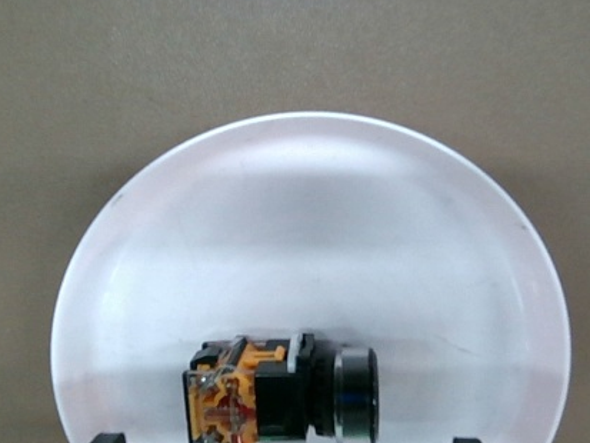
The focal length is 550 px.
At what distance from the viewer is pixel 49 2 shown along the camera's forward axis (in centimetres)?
19.4

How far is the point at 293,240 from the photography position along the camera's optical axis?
204 millimetres

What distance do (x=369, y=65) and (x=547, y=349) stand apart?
0.12 m

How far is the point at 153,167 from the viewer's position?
0.596ft

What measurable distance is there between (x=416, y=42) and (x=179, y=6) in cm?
8.2

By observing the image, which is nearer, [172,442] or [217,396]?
[217,396]

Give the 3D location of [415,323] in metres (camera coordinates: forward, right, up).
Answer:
(0.208, 0.046, -0.039)

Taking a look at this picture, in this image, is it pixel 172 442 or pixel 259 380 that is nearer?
pixel 259 380

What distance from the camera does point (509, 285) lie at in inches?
7.79

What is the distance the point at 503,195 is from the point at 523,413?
8.7 centimetres

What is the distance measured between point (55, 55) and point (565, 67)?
17.7cm

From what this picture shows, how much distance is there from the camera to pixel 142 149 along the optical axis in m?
0.20

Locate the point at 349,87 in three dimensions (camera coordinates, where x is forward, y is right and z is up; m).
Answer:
(0.195, 0.019, 0.047)

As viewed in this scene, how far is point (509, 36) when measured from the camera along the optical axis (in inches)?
7.48

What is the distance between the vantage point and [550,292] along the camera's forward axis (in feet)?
0.61

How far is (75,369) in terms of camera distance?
0.20m

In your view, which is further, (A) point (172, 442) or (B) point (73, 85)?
(A) point (172, 442)

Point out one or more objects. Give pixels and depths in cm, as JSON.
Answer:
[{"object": "pink plate", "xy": [299, 190], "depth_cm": 19.9}, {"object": "orange switch", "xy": [277, 395], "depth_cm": 18.5}]
